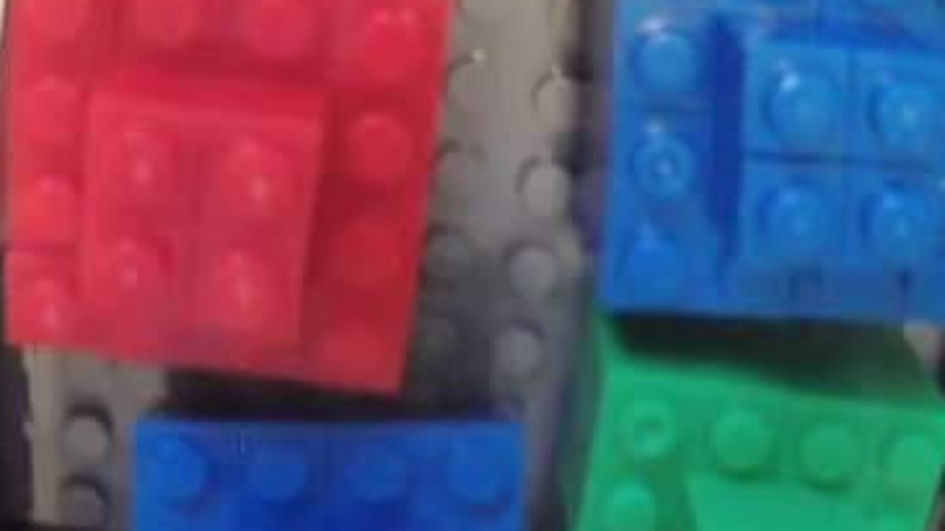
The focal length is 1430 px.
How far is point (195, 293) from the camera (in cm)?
10.4
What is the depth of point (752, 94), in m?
0.09
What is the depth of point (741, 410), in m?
0.11
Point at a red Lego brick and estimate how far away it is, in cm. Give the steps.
Location: (223, 84)
Opposite edges: (9, 121), (431, 170)
Size in pixels = √((431 - 9)² + (170 - 121)²) = 425 px
Physical size ≈ 3.2 cm
Depth = focal length · physical size / size in pixels = 1430 · 3.2 / 425 = 10.8 cm
